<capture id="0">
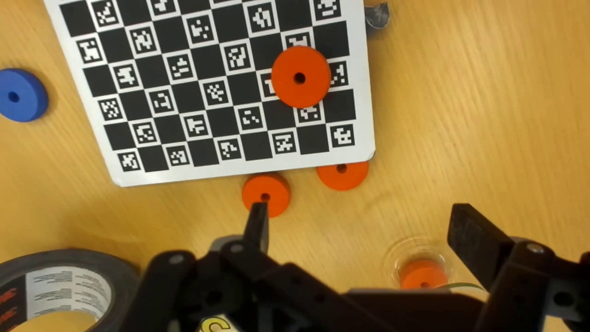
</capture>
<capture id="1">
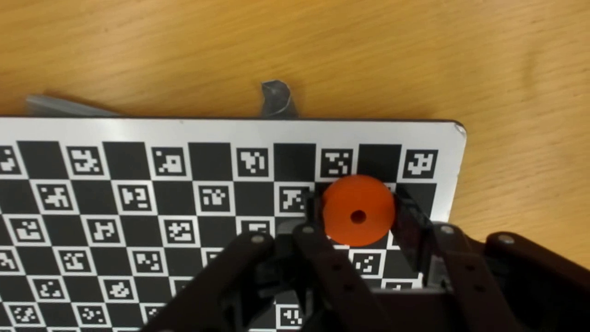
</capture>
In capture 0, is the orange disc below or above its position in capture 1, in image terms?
above
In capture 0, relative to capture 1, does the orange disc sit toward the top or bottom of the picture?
top
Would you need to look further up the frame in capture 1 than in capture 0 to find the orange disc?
no
